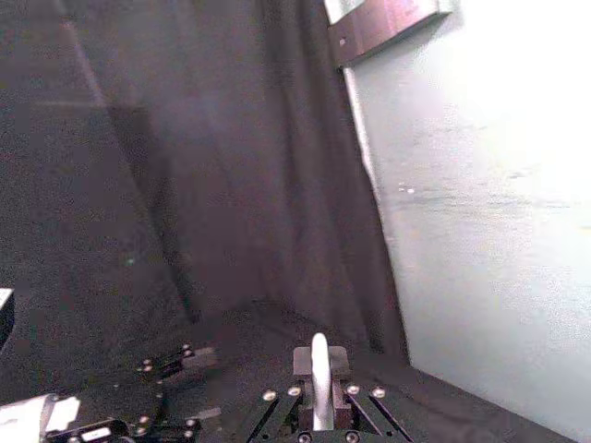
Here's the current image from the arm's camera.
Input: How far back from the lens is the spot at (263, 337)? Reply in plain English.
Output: Roughly 67.6 centimeters from the viewpoint.
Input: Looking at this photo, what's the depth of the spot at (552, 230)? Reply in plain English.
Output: The spot at (552, 230) sits about 56.6 centimeters away.
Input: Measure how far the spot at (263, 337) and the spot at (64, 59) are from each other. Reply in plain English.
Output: My estimate is 63.2 centimeters.
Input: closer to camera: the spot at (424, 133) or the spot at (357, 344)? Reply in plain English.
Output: The spot at (357, 344) is closest.
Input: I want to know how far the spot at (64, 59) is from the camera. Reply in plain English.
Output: Roughly 66.4 centimeters from the viewpoint.
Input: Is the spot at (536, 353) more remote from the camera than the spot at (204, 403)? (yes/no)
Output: Yes.
